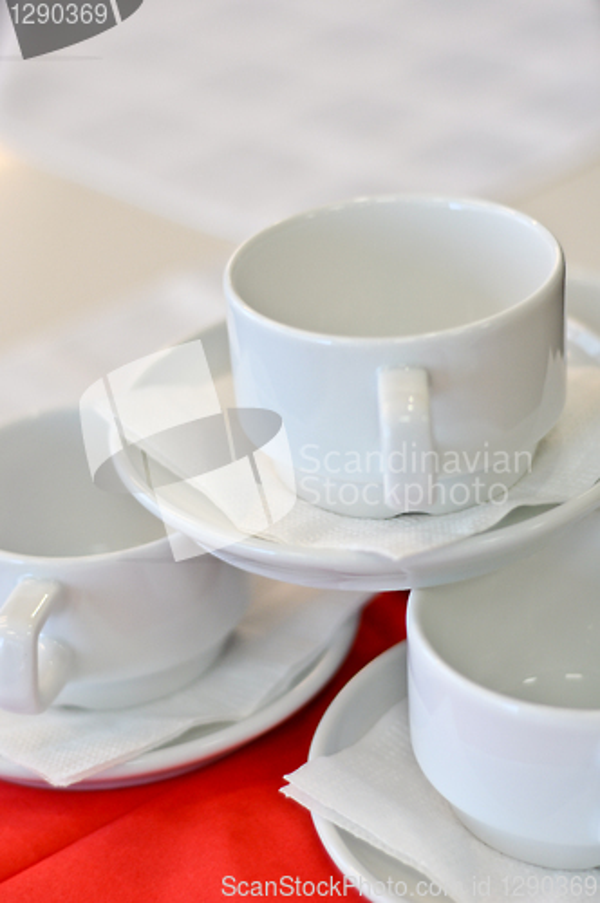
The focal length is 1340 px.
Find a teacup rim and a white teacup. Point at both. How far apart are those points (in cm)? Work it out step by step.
Teacup rim: pixel (393, 340), depth ≈ 31.3 cm
White teacup: pixel (403, 349), depth ≈ 31.3 cm
Gap in the image plane ≈ 0.3 cm
Depth gap = 31.3 − 31.3 = 0.0 cm
Total distance = √(gap in the image plane² + depth gap²) = √(0.3² + 0.0²) = 0.3 cm
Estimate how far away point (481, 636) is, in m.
0.426
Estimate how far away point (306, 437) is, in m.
0.333
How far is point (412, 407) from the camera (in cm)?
30.9
